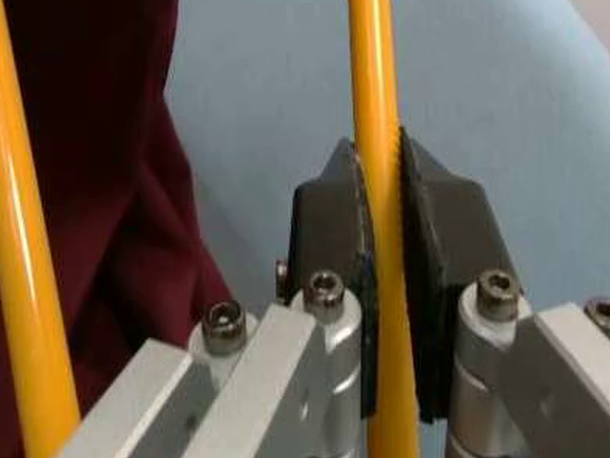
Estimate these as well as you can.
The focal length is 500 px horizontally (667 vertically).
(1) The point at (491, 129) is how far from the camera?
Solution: About 464 mm
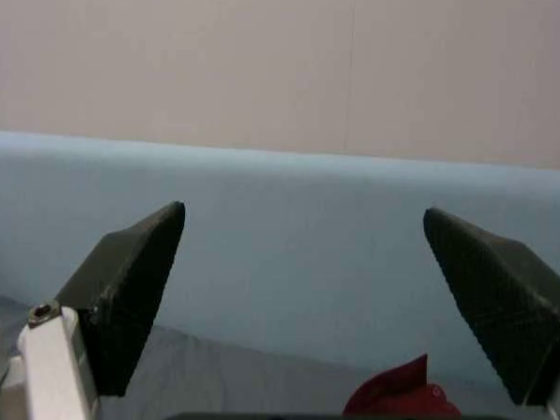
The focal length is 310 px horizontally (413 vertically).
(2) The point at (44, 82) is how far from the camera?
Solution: About 905 mm
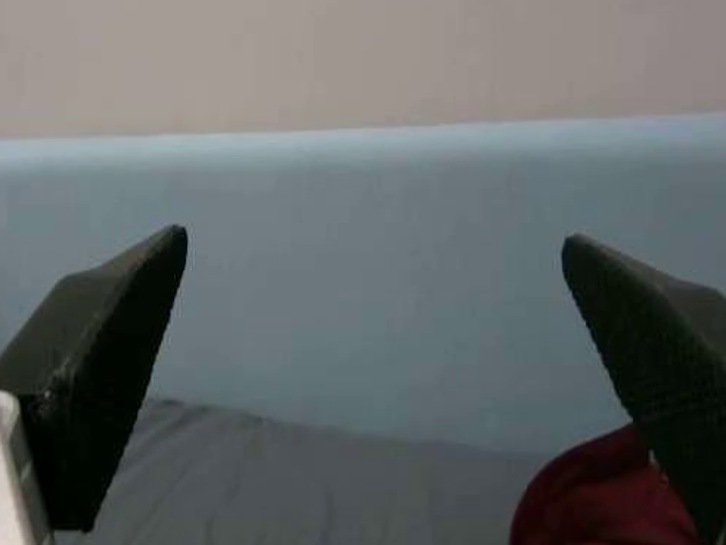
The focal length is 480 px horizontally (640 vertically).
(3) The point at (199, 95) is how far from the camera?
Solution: About 882 mm
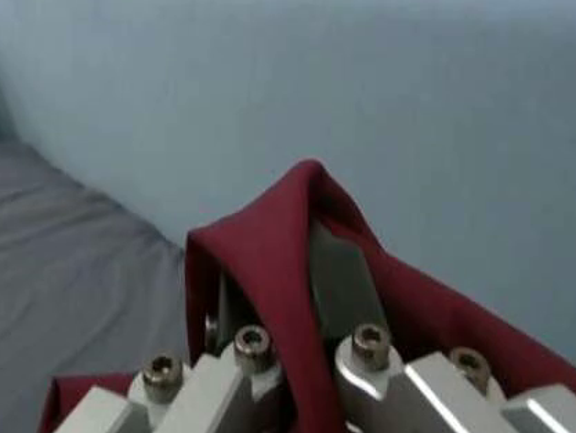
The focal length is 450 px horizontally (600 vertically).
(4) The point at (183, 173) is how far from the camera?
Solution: About 761 mm
